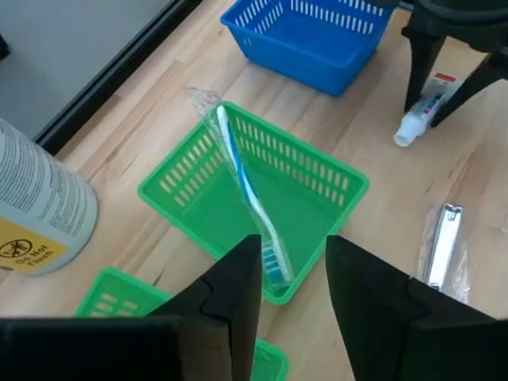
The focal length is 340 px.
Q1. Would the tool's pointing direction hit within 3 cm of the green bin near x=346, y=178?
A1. no

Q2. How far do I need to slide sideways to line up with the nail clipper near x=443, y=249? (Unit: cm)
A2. right by 13.0

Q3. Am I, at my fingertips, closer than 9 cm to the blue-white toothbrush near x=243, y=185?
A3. no

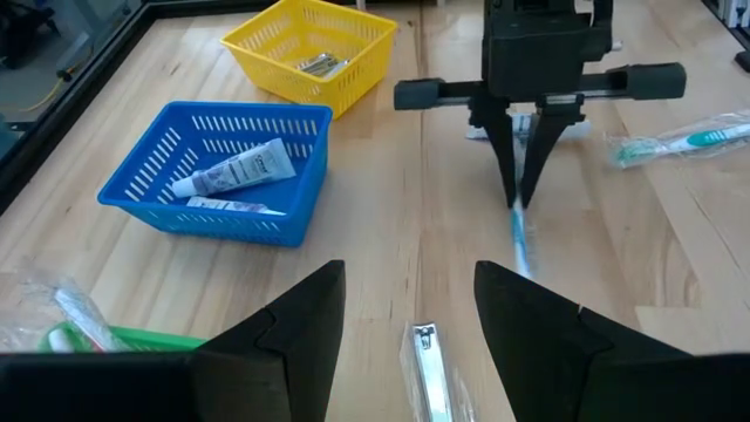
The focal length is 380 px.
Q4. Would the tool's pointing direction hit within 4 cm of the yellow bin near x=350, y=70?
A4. no

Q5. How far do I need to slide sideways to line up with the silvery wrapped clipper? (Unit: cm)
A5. right by 2.0

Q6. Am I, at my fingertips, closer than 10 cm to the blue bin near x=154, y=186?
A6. no

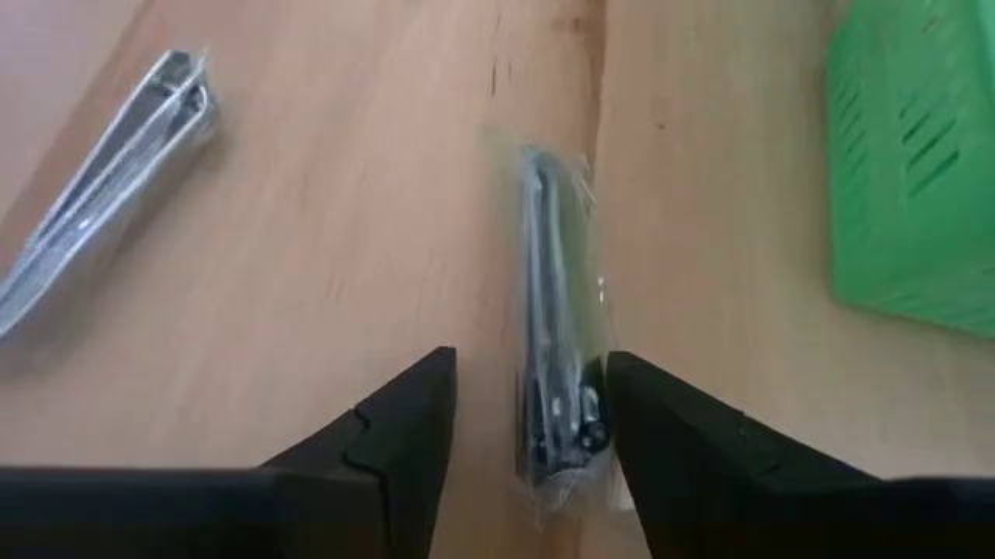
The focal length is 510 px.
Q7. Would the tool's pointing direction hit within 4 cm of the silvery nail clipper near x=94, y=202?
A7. no

